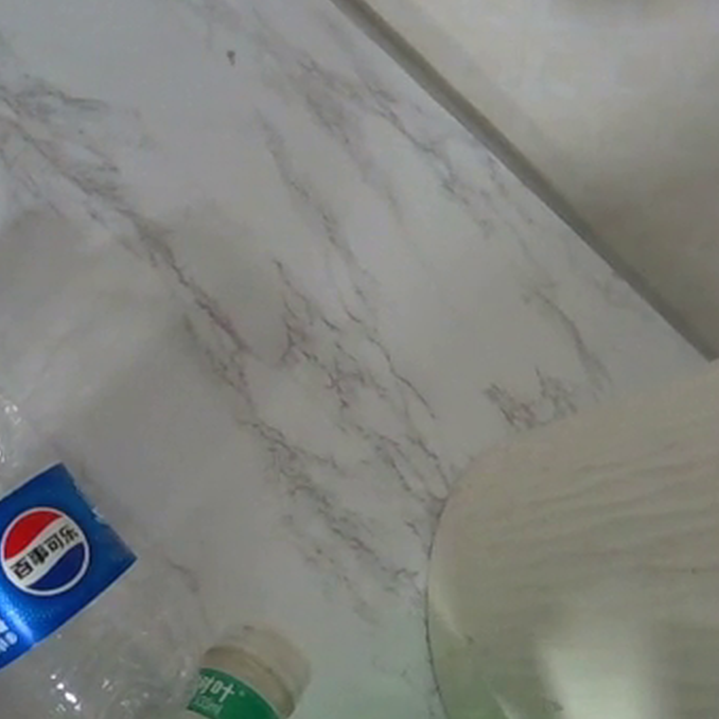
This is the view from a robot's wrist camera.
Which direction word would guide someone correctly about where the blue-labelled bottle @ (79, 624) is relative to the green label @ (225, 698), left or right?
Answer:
left
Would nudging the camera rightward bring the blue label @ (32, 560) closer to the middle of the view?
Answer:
no
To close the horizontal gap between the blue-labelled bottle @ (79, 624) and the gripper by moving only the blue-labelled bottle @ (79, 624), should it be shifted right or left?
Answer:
right
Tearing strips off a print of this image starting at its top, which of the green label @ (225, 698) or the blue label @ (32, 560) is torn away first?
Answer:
the blue label
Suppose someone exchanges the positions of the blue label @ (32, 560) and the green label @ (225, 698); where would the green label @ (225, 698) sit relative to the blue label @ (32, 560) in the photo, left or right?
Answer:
left
